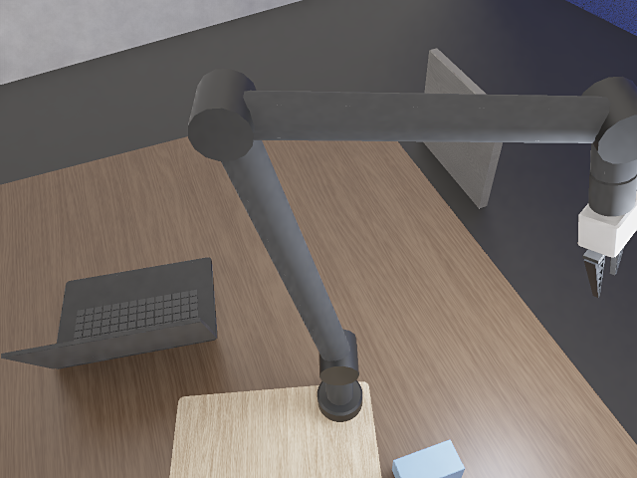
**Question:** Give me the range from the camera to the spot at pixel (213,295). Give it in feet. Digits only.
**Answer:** 4.0

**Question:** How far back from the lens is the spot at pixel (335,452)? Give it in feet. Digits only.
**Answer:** 3.2

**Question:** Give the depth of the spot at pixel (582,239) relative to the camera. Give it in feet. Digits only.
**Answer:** 2.3

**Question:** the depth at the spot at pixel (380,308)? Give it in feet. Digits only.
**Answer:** 3.9

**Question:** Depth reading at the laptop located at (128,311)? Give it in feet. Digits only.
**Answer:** 4.0

